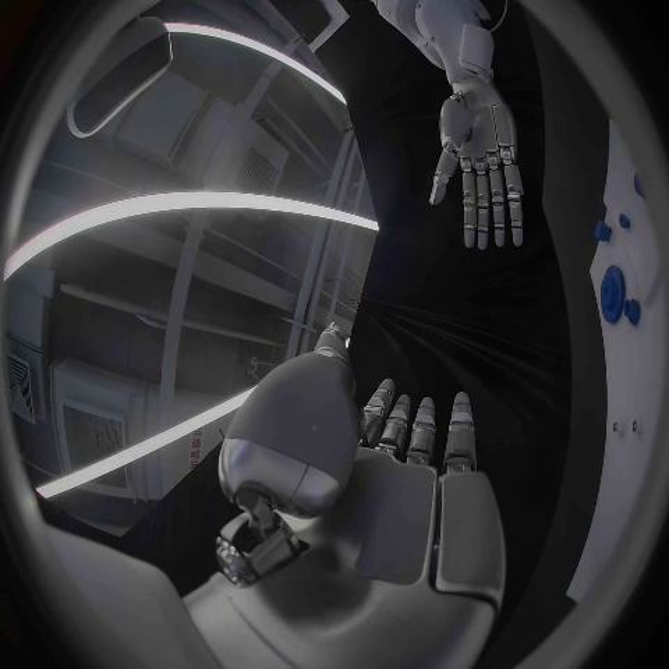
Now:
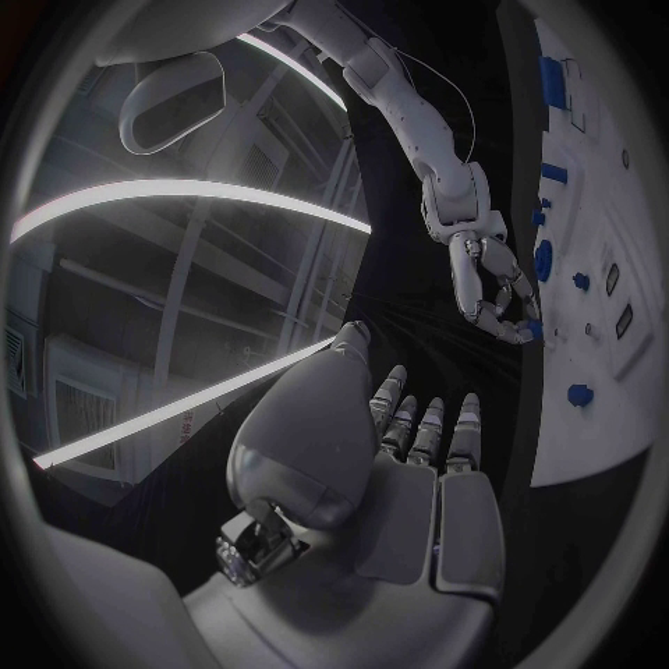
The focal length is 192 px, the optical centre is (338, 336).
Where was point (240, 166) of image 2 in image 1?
[237, 172]
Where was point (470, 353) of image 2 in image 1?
[492, 362]
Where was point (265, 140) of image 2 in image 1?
[262, 142]
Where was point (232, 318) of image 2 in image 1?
[237, 329]
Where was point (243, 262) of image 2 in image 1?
[245, 271]
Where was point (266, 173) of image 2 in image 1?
[265, 176]
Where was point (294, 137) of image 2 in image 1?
[292, 136]
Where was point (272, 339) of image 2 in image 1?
[280, 347]
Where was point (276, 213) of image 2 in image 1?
[278, 217]
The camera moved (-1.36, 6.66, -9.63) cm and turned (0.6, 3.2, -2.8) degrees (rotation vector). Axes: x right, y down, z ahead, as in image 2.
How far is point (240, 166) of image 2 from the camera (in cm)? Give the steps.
Match in image 1: (237, 172)
Lens distortion: too large to triangulate
Depth by eye ≈ 174.8 cm
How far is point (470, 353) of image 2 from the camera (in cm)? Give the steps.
Match in image 1: (492, 362)
Lens distortion: too large to triangulate
Depth by eye ≈ 83.6 cm
